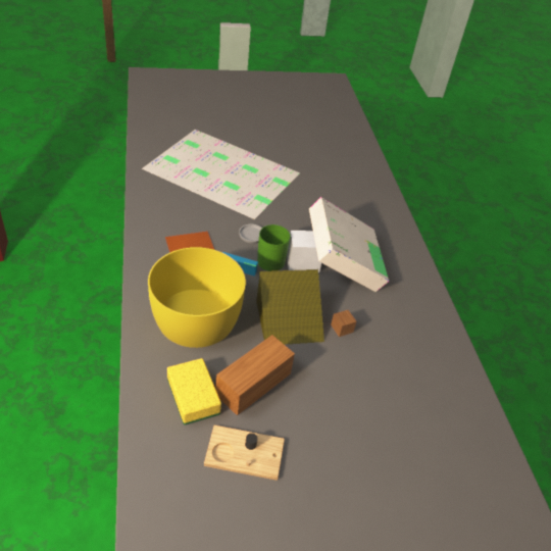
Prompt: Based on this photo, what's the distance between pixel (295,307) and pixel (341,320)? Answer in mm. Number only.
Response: 85

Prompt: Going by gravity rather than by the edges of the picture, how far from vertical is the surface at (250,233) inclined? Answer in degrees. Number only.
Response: 89

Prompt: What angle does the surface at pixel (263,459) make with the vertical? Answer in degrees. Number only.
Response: 90

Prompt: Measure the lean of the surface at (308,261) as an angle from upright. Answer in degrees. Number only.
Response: 0

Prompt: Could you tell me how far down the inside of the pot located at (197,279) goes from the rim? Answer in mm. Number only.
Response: 94

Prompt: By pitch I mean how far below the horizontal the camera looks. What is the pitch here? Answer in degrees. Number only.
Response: 44

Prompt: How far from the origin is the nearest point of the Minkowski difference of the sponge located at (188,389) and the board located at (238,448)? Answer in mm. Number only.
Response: 18

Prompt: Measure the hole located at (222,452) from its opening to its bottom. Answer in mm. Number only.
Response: 7

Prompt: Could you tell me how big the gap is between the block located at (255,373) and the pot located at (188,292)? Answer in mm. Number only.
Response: 66

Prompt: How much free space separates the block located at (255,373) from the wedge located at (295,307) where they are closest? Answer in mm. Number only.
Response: 21

